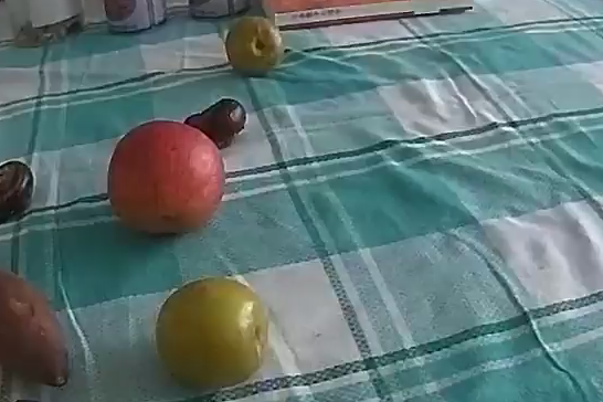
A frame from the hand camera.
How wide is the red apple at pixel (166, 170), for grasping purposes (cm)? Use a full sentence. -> From the image, the width of the red apple at pixel (166, 170) is estimated at 6.5 centimeters.
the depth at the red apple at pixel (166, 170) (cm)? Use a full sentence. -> The distance between the lens and the red apple at pixel (166, 170) is 35.0 centimeters.
